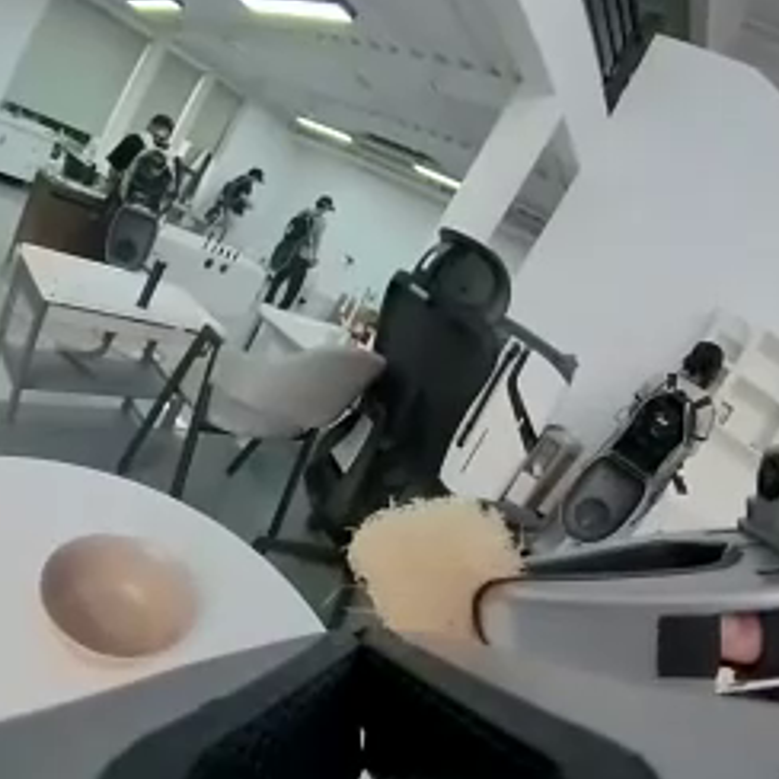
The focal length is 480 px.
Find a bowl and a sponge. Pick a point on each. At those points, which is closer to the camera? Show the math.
Bowl: pixel (116, 592), depth: about 35.0 cm
Sponge: pixel (435, 566), depth: about 15.3 cm
Comparison: 15.3 < 35.0
Closer: sponge
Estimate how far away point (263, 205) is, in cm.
551.1
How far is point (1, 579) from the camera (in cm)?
32.2
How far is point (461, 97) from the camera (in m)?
3.343
